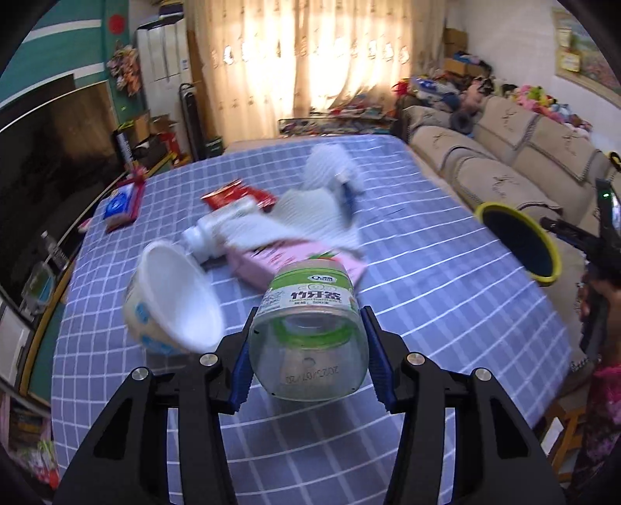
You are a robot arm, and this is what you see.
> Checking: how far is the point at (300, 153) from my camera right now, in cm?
41.5 centimetres.
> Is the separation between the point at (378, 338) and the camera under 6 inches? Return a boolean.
True
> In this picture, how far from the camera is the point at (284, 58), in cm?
193.8 centimetres.
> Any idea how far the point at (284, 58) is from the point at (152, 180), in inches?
99.9 inches.
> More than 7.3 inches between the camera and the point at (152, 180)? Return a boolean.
True
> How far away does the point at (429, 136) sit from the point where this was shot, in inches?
62.2 inches.
